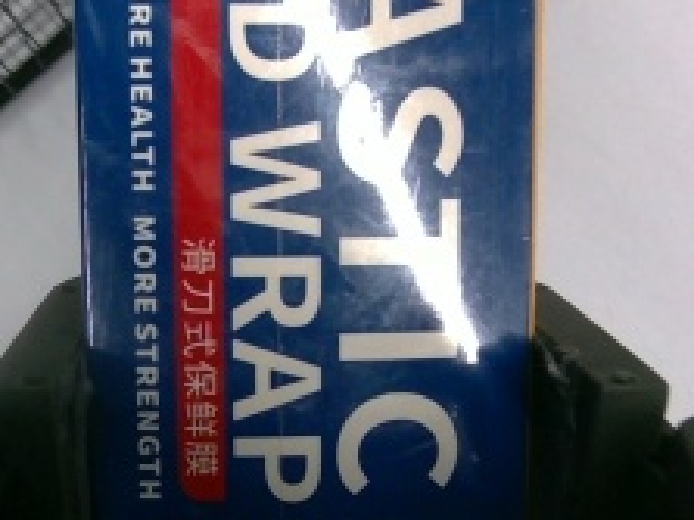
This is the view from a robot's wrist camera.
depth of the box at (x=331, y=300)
That's 6.7 centimeters.

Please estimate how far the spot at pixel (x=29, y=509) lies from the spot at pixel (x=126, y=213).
It comes to 3.1 centimeters.

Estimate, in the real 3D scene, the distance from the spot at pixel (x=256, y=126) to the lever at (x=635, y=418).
I can't tell, because I don't see any lever.

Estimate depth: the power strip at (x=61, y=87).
No power strip in view, so I can't say.

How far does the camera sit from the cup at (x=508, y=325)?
I don't see the cup anywhere in the frame.

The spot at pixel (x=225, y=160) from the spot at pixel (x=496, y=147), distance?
Roughly 2.7 centimeters.

